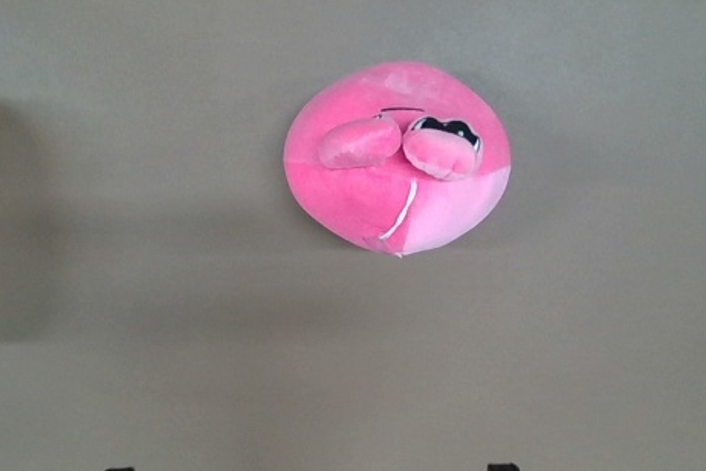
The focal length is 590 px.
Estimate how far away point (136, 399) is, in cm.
64.9
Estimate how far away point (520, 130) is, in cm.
56.4
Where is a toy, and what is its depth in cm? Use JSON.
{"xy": [398, 155], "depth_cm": 43.1}
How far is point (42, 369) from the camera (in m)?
0.65
